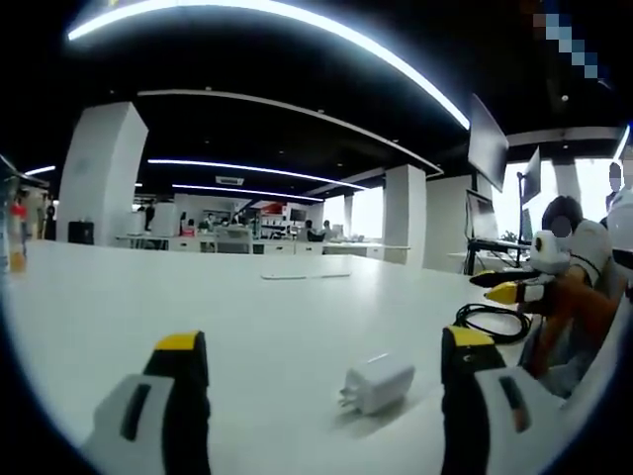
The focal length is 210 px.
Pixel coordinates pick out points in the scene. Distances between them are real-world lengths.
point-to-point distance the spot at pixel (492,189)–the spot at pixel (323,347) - 5.25 meters.
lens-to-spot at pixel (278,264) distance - 0.84 meters.
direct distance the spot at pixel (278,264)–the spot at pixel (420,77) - 2.23 meters.
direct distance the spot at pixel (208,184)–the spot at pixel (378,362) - 6.53 meters.
